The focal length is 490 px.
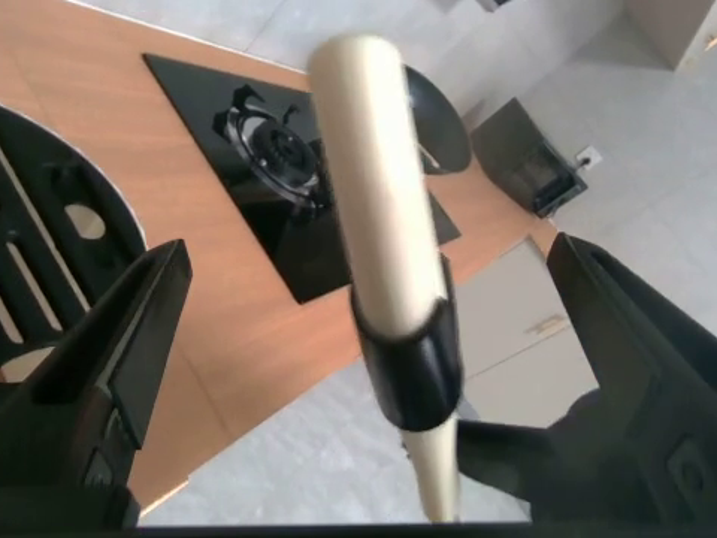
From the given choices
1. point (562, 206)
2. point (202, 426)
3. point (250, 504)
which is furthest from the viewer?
point (562, 206)

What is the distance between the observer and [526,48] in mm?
1469

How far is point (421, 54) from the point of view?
45.62 inches

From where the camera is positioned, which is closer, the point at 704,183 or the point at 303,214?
the point at 303,214

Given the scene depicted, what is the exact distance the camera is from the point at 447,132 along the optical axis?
3.417 ft

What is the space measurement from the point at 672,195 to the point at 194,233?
1670 mm

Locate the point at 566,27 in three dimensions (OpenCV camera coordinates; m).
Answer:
(0.631, -0.732, 1.500)

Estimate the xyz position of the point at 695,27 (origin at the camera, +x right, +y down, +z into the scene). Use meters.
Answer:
(0.897, -0.644, 1.329)

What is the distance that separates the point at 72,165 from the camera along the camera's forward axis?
0.734ft

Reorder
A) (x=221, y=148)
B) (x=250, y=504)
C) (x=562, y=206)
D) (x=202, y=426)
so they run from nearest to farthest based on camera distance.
(x=202, y=426) < (x=221, y=148) < (x=250, y=504) < (x=562, y=206)

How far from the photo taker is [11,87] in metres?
0.45

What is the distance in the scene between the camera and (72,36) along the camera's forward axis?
54.2 centimetres

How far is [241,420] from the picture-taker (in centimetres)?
45.8

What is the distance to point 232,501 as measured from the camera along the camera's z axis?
1280 millimetres

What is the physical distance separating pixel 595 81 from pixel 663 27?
0.856ft

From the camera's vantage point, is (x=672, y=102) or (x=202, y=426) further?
(x=672, y=102)

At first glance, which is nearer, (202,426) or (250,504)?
(202,426)

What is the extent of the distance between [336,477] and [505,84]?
1.42 m

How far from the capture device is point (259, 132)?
66.9 centimetres

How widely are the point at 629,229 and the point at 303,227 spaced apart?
4.733 ft

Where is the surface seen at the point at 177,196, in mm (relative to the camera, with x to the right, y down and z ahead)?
(-207, -83, 546)

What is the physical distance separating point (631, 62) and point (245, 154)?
1.57 metres

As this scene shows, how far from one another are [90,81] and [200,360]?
13.39 inches
